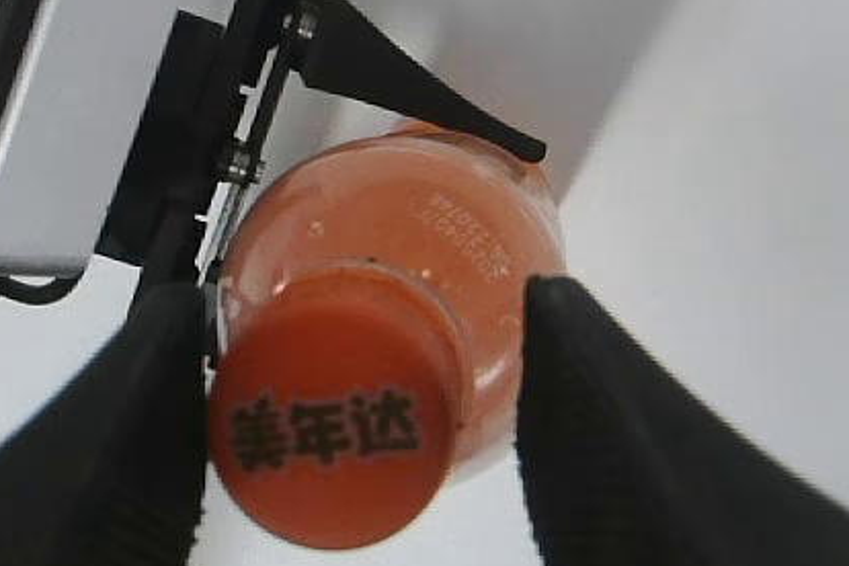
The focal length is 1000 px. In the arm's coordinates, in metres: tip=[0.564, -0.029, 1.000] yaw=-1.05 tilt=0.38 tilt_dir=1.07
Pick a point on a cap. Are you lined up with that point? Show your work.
Cap: at (335, 435)
Where the gripper would land: (368, 359)
Error right in the picture ≈ -0.003 m
Error up in the picture ≈ -0.007 m
Picture right, in the arm's axes = (cos(yaw), sin(yaw)) = (cos(-1.05), sin(-1.05)) = (0.498, -0.867)
Picture up, in the arm's axes = (-sin(yaw), cos(yaw)) = (0.867, 0.498)
Move = error right × picture right + error up × picture up = -0.003 × (0.498, -0.867) + (-0.007) × (0.867, 0.498) = (-0.008, -0.001) m
Goal = tip + move = (0.564, -0.029) + (-0.008, -0.001) = (0.556, -0.030) m
Distance to move = √((-0.008)² + (-0.001)²) = 0.008 m
Lined up (within 0.02 m)? 0.008 < 0.02, so yes
